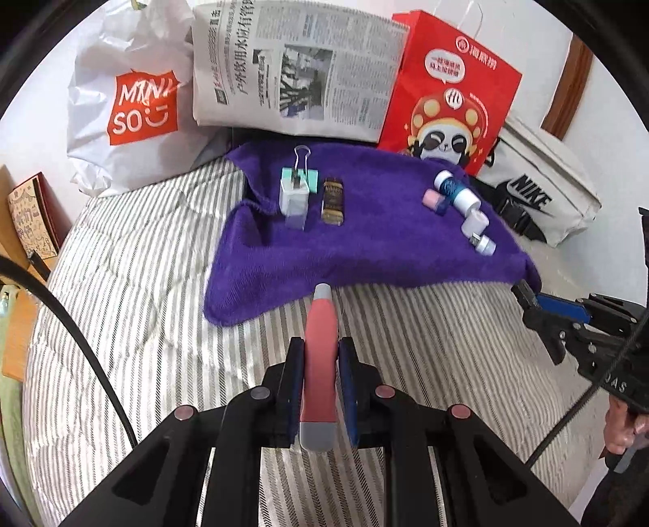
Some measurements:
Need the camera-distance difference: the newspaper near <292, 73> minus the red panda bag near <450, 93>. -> I'd say -3.6 cm.
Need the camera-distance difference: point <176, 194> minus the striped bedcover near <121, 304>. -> I'd say 8.9 cm.
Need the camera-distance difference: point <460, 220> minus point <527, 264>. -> I'd say 7.2 cm.
